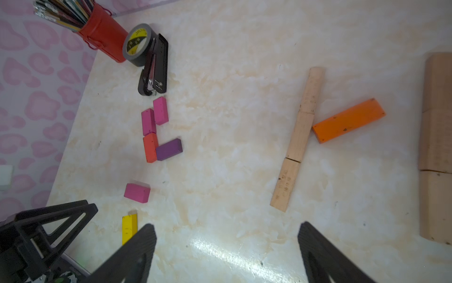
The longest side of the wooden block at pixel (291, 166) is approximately 75 millimetres.
